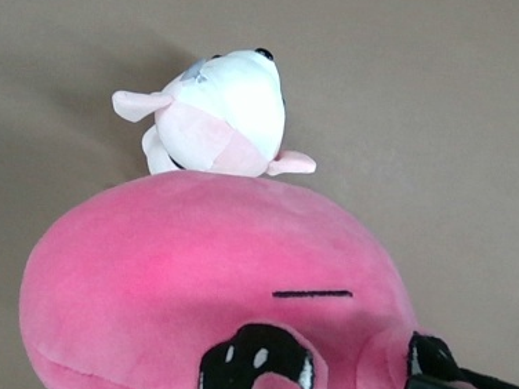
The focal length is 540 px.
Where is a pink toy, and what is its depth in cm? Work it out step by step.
Pixel: (192, 302)
Edges: (21, 303), (419, 347)
Size in pixels = √((419 - 21)² + (347 - 303)²) = 400 px
True size ≈ 15.4 cm
Distance = focal length × true size / size in pixels = 540 × 15.4 / 400 = 20.8 cm
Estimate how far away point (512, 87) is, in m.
0.669
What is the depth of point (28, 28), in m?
0.477
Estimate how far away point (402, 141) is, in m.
0.635
